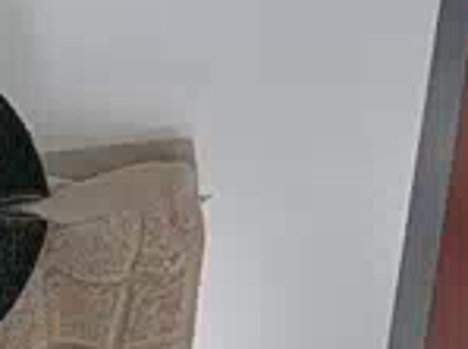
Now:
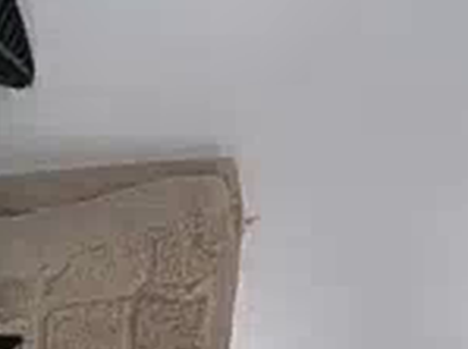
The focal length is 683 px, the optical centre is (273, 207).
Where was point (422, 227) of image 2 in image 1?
[348, 81]
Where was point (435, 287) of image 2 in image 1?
[361, 146]
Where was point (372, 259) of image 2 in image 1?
[296, 109]
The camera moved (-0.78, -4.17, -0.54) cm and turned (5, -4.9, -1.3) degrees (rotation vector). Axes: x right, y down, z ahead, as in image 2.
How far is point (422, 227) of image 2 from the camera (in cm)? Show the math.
Match in image 1: (348, 81)
Lens distortion: small
With the camera's turn undone = (348, 81) rotated by (-5, 4.9, 1.3) degrees = (409, 143)
Parallax in y = 143 - 227 = -84 px
Pixels from centre = 143 - 207 = -64 px
Depth = (focal length * move down - pixels from centre * move ahead) / parallax = (683 * (-4.17) - (-64) * (-0.54)) / (-84) = (-2848.11 - 34.56) / (-84) = -2882.67 / (-84) = 34.3 cm
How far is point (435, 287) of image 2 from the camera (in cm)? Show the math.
Match in image 1: (361, 146)
Lens distortion: small
With the camera's turn undone = (361, 146) rotated by (-5, 4.9, 1.3) degrees = (421, 208)
Parallax in y = 208 - 287 = -79 px
Pixels from centre = 208 - 207 = 1 px
Depth = (focal length * move down - pixels from centre * move ahead) / parallax = (683 * (-4.17) - 1 * (-0.54)) / (-79) = (-2848.11 - (-0.54)) / (-79) = -2847.57 / (-79) = 36.0 cm
